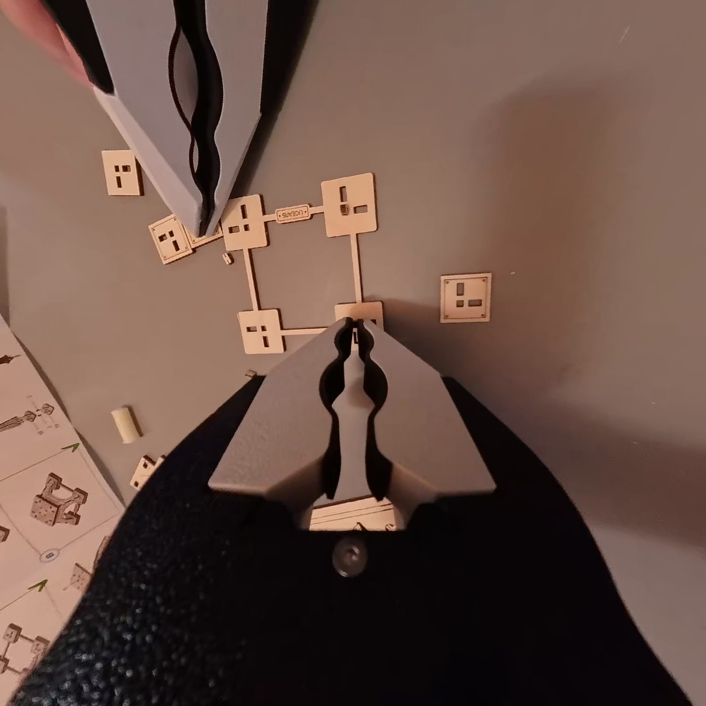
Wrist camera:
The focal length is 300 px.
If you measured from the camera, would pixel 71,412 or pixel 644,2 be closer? pixel 644,2
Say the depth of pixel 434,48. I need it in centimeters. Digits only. 12.2
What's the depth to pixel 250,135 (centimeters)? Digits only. 13.6
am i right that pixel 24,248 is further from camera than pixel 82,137 yes
